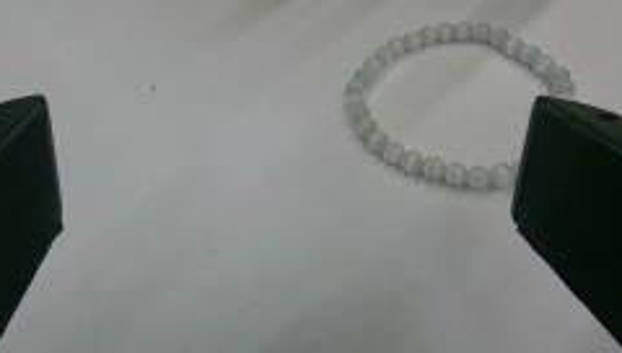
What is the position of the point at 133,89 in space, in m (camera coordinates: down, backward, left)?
(-0.030, -0.188, 0.061)

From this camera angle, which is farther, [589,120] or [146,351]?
[146,351]

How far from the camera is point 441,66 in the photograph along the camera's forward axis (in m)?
0.18

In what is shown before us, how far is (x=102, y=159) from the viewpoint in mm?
170

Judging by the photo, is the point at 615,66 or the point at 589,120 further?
the point at 615,66

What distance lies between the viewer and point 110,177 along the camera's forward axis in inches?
6.47

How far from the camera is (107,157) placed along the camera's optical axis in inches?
6.68

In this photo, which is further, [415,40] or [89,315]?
[415,40]

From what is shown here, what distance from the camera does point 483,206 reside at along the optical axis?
150 mm

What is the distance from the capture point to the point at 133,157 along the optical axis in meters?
0.17

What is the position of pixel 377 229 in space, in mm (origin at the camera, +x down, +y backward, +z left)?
(13, -148, -16)

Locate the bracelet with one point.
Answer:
[452, 107]

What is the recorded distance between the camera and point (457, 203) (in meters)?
0.15

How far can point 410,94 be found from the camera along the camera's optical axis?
0.578 ft

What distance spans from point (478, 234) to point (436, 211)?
0.038 ft

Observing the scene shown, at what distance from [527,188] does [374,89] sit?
8.5cm

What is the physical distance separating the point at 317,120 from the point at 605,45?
92 mm

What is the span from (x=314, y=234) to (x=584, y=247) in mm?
71
